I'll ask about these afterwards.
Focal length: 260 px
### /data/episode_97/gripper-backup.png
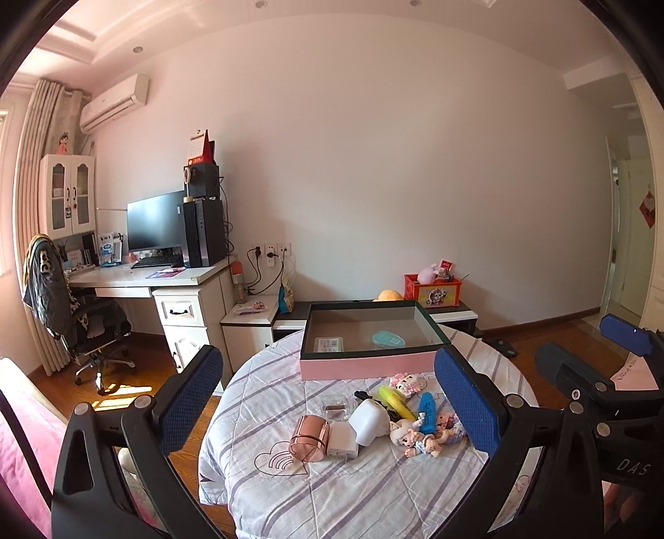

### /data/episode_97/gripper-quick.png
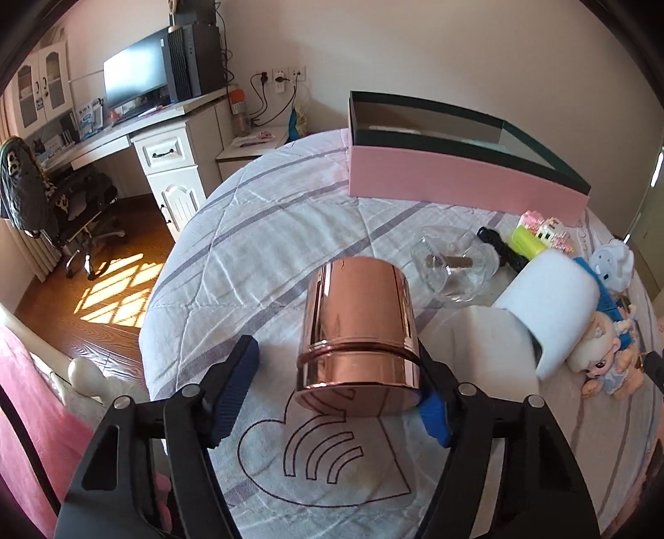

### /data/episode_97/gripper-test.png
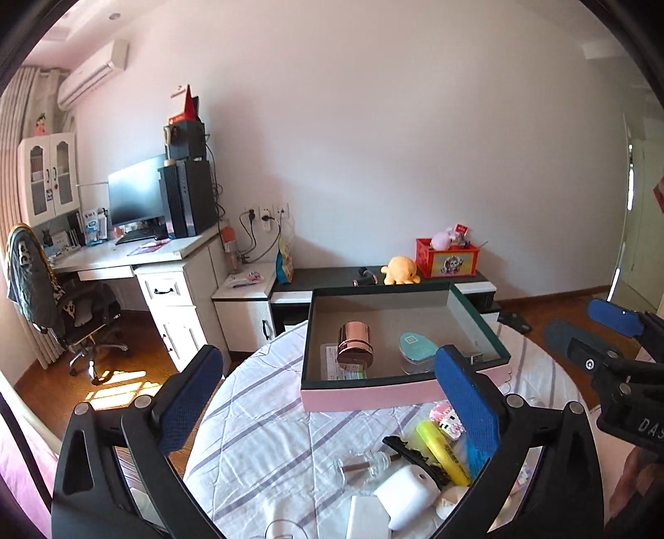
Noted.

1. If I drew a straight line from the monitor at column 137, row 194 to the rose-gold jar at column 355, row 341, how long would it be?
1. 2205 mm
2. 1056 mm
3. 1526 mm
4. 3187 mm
3. 1526 mm
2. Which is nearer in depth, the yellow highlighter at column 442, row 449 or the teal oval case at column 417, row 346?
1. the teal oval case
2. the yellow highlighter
2. the yellow highlighter
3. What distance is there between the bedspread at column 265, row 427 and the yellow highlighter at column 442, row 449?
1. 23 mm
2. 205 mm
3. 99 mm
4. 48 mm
2. 205 mm
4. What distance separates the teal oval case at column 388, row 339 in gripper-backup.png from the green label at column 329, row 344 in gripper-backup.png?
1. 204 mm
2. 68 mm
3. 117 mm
3. 117 mm
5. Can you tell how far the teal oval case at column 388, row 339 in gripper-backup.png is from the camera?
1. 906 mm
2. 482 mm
2. 482 mm
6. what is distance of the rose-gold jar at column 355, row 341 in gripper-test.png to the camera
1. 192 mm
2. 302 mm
2. 302 mm
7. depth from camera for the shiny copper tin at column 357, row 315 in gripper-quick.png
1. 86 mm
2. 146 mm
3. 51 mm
1. 86 mm
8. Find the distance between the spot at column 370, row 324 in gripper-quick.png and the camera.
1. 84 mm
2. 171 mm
1. 84 mm
